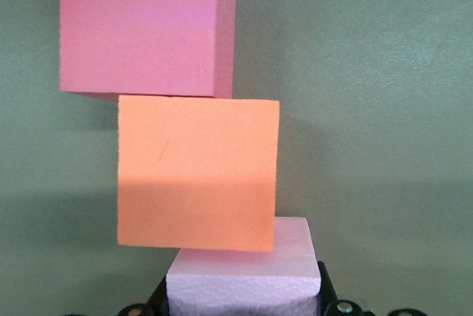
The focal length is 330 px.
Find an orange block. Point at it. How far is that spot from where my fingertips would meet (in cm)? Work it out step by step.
Where the fingertips would meet: pixel (248, 275), depth ≈ 16.4 cm
Orange block: pixel (197, 170), depth ≈ 12.5 cm
Forward = object depth − fingertip depth = 12.5 − 16.4 = -3.9 cm
Right of the fingertips ≈ -1.7 cm
Down from the fingertips ≈ -5.5 cm
Distance = √(forward² + right² + down²) = √((-3.9)² + (-1.7)² + (-5.5)²) = 7.0 cm
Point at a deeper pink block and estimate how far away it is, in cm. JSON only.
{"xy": [143, 24], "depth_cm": 12.1}
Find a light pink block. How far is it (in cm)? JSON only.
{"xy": [244, 294], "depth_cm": 12.3}
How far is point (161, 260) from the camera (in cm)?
19.0
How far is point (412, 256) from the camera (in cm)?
19.0
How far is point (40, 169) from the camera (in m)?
0.187
